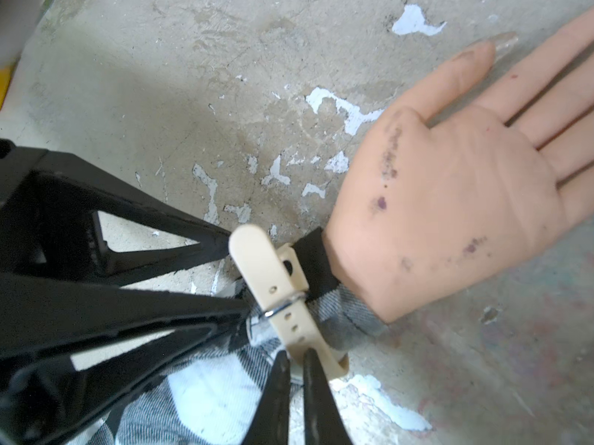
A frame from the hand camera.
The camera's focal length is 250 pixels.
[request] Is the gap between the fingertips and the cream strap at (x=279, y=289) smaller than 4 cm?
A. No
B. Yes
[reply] B
